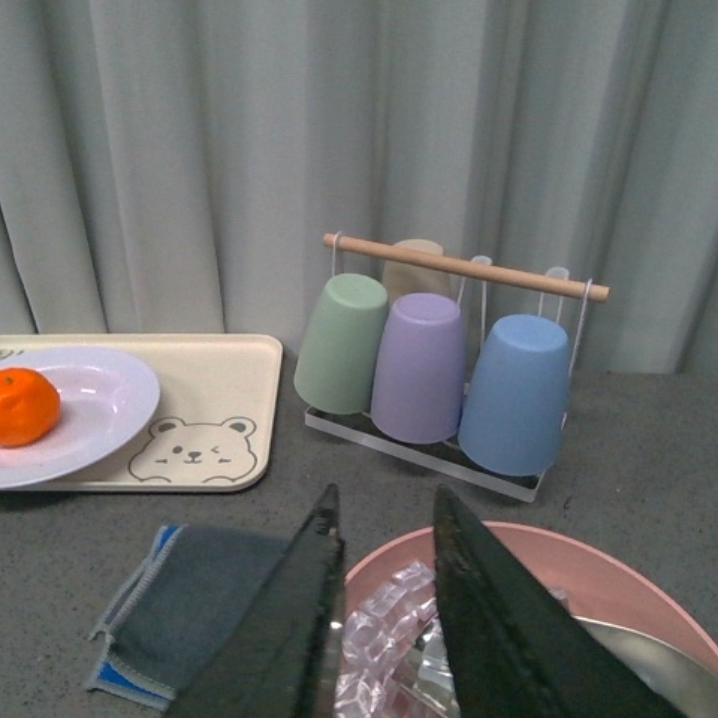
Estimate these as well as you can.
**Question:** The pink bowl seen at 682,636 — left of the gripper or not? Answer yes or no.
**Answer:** no

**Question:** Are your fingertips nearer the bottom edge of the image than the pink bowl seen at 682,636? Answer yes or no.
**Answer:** no

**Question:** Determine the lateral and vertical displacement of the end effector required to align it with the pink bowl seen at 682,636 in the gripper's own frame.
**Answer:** right: 16.6cm; down: 18.7cm

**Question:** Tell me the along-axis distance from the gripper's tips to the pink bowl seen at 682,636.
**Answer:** 10.7cm

